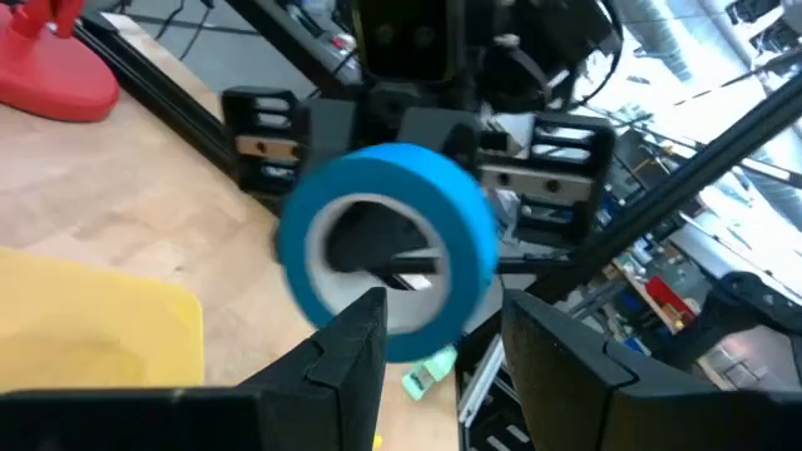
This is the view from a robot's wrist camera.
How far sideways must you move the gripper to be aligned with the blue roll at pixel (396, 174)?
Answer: Left 0.5 in.
